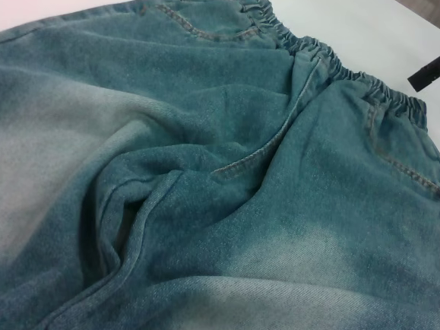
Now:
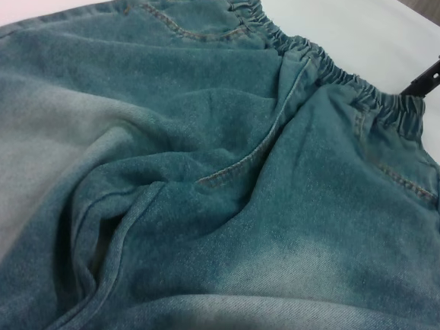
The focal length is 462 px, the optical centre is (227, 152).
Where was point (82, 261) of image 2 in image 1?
[107, 239]
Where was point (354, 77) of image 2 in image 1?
[361, 74]
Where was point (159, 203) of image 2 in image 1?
[177, 190]
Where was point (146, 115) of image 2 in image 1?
[164, 109]
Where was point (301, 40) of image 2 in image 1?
[310, 41]
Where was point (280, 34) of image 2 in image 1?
[290, 35]
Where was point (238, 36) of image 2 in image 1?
[250, 37]
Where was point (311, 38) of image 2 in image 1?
[321, 40]
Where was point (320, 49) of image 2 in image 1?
[329, 49]
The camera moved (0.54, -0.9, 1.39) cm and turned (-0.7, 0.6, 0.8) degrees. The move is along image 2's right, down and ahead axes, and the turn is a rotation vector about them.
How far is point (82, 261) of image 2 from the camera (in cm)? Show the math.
Same point in image 1: (107, 239)
Lens distortion: small
With the camera's turn undone = (107, 239) rotated by (0.7, -0.6, -0.8) degrees = (103, 235)
Shift in y = 235 - 261 = -26 px
Pixels from centre = 235 - 152 = 83 px
Depth = (focal length × move down - pixels from centre × move ahead) / shift = (462 × (-0.9) - 83 × 1.39) / (-26) = (-415.8 - 115.37) / (-26) = -531.17 / (-26) = 20.4 cm
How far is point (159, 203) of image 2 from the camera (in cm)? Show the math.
Same point in image 1: (177, 190)
Lens distortion: small
With the camera's turn undone = (177, 190) rotated by (0.7, -0.6, -0.8) degrees = (173, 185)
Shift in y = 185 - 203 = -18 px
Pixels from centre = 185 - 152 = 33 px
Depth = (focal length × move down - pixels from centre × move ahead) / shift = (462 × (-0.9) - 33 × 1.39) / (-18) = (-415.8 - 45.87) / (-18) = -461.67 / (-18) = 25.6 cm
